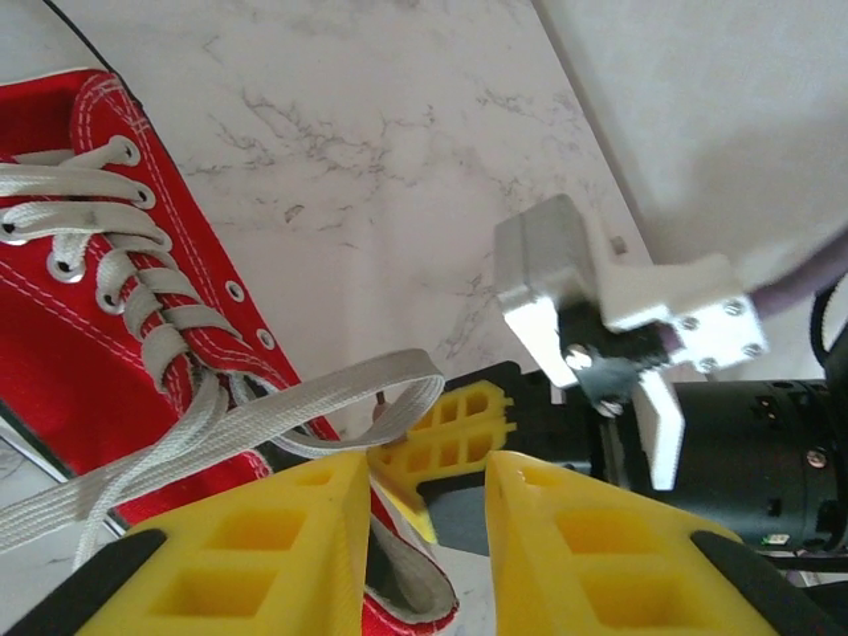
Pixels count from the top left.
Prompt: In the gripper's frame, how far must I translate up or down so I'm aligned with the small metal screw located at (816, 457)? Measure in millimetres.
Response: It's 38 mm down.

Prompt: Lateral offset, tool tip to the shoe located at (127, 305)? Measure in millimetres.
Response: About 79 mm to the left, I think.

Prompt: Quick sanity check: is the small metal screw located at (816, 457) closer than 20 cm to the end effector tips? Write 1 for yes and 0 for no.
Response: 1

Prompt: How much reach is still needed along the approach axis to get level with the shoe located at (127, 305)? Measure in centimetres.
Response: Roughly 5.0 cm ahead of the tips.

